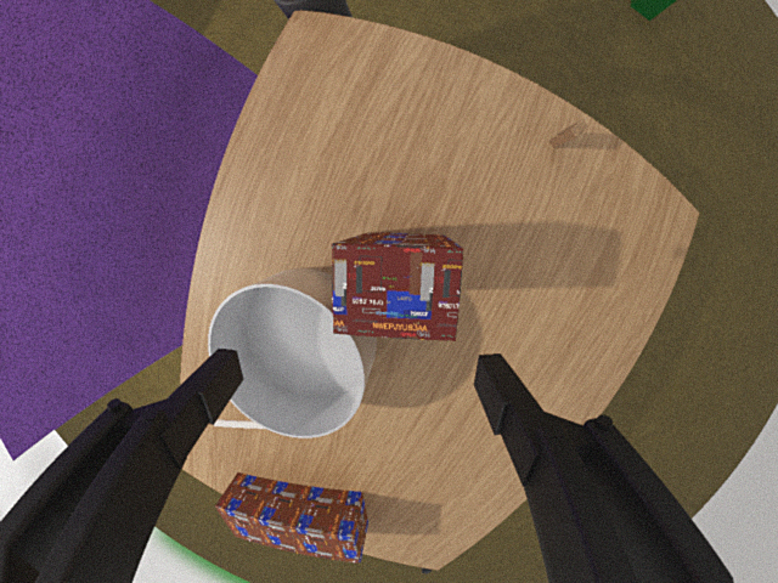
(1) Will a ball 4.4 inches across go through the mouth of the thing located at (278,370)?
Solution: yes
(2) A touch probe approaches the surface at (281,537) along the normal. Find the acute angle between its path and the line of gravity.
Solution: 0 degrees
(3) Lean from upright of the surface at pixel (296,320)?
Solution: 90 degrees
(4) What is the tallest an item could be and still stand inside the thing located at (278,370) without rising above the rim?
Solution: 3.2 inches
